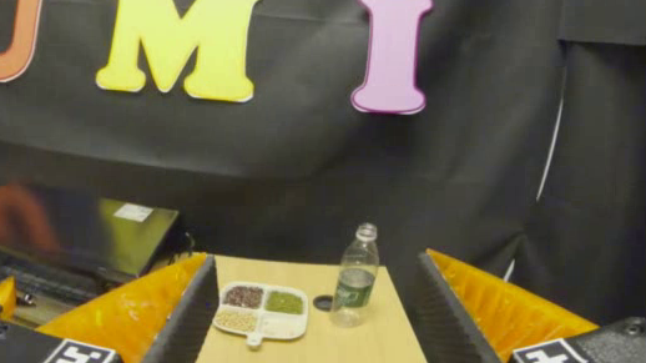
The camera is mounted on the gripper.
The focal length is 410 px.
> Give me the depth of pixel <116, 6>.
67.7 cm
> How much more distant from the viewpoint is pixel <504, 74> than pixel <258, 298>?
13.2 cm
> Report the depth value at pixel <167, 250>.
55.7 cm
